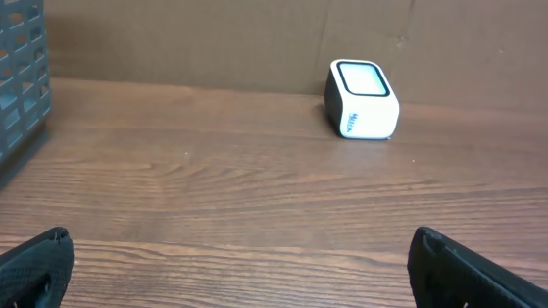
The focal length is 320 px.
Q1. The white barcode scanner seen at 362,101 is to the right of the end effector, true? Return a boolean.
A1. true

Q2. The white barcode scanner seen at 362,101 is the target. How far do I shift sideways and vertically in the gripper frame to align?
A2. 186 mm to the right, then 93 mm down

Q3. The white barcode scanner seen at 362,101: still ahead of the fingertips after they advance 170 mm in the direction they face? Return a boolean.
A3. true

